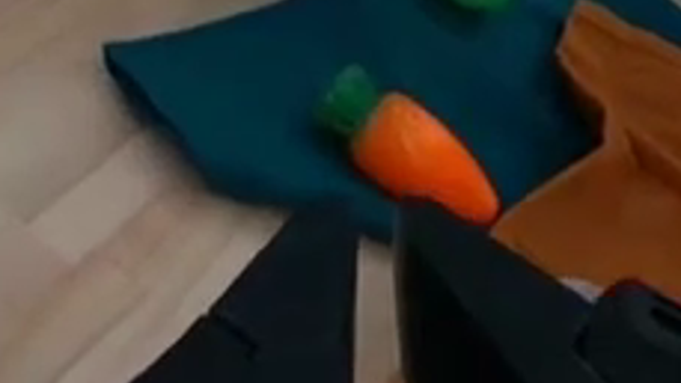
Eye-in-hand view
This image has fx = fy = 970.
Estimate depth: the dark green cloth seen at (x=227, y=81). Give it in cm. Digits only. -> 42.3
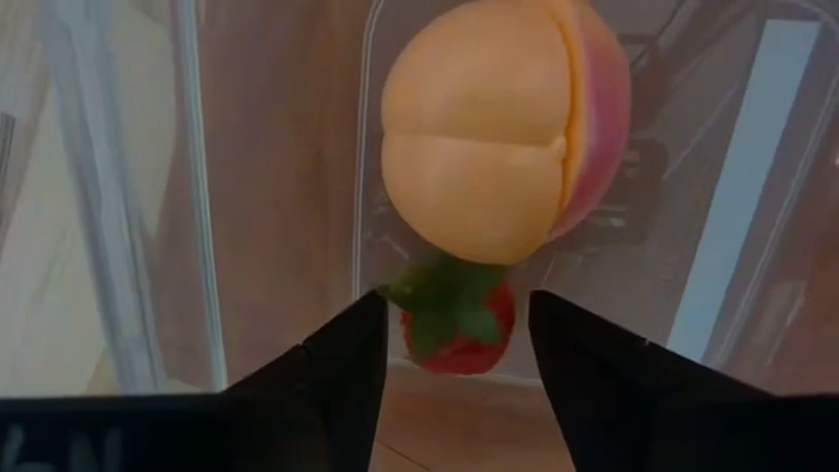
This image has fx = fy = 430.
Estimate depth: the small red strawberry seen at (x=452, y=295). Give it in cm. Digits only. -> 10.7
